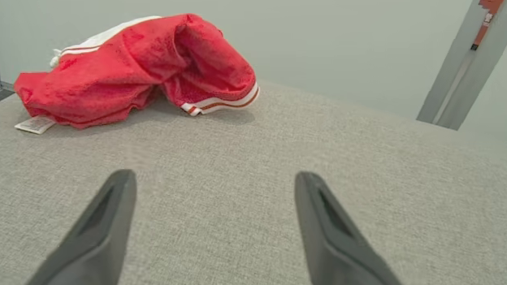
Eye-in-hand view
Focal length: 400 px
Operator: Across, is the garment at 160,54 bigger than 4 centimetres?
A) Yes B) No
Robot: A) Yes
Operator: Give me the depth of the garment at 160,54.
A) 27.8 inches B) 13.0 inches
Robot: B) 13.0 inches
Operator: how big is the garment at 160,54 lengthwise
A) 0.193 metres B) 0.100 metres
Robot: A) 0.193 metres
